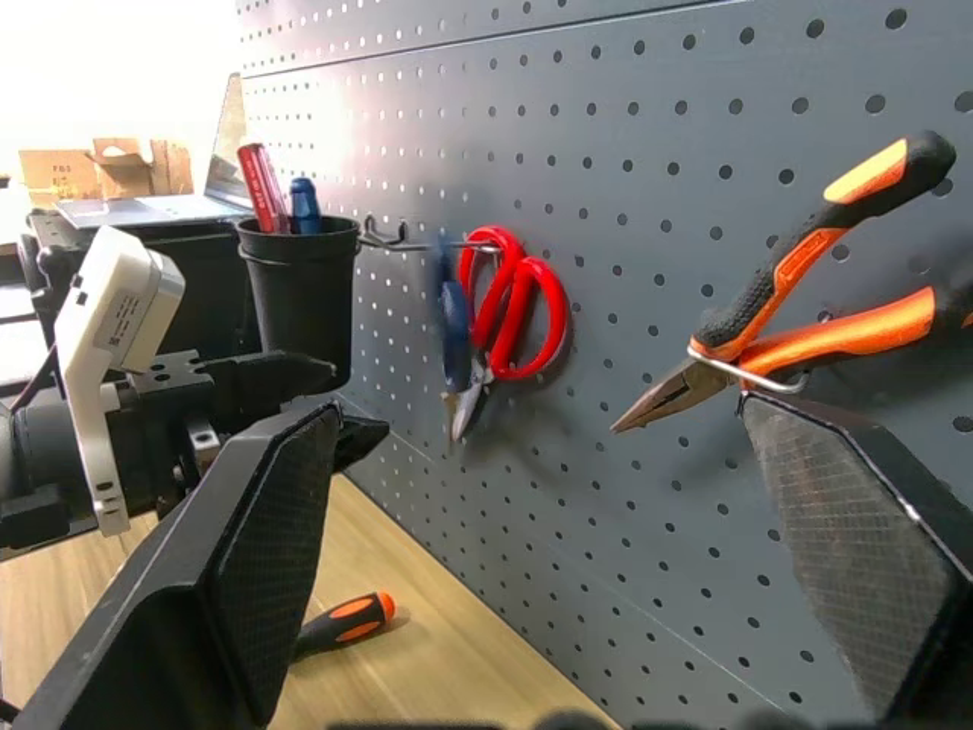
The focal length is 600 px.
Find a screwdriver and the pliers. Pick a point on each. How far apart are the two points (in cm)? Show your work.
Screwdriver: at (359, 616), depth ≈ 42.1 cm
Pliers: at (884, 175), depth ≈ 16.4 cm
Offset across the image ≈ 30.2 cm
Depth offset = 42.1 − 16.4 = 25.7 cm
Distance = √(offset across the image² + depth offset²) = √(30.2² + 25.7²) = 39.7 cm
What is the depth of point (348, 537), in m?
0.528
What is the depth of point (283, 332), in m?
0.398
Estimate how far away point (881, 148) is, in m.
0.184
